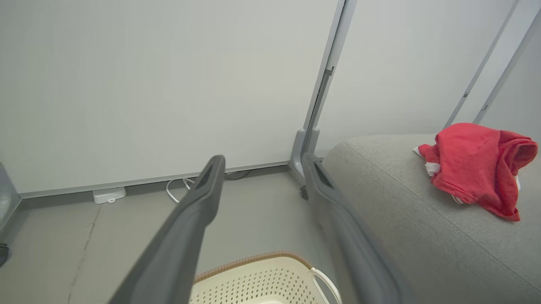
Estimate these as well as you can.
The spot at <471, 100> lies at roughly 1238 millimetres from the camera.
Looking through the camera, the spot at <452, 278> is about 334 millimetres away.
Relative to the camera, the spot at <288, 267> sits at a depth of 465 millimetres.
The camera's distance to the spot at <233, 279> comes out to 430 millimetres.
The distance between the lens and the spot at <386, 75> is 916 millimetres.
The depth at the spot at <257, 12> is 582 millimetres.
